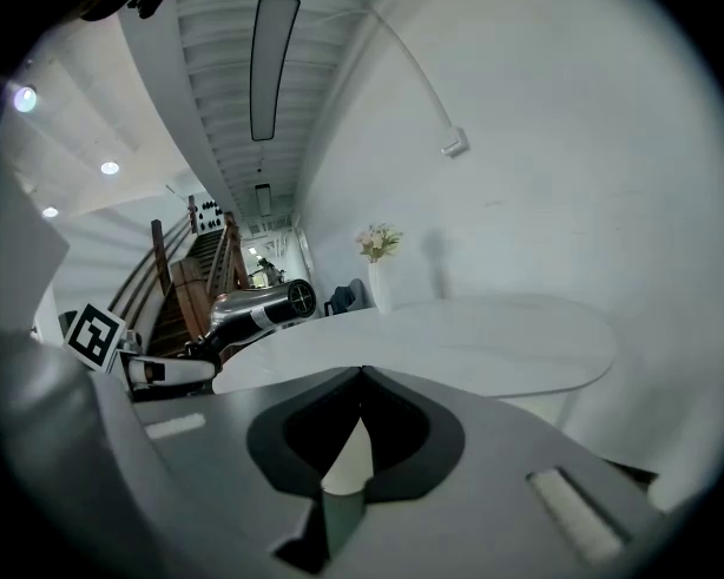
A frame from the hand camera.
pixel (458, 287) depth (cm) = 74.8
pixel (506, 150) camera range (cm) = 37.7
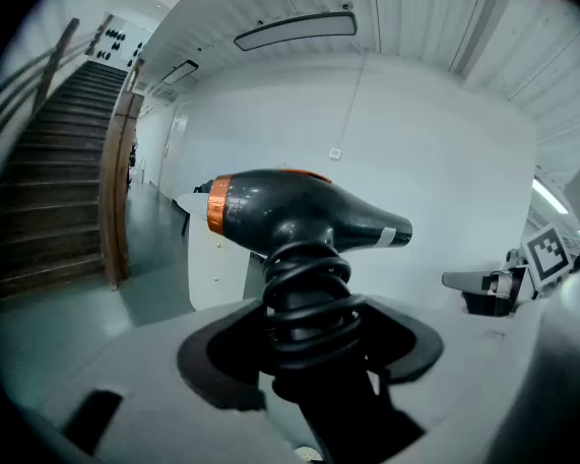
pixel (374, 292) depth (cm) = 120.4
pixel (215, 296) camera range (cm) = 88.6
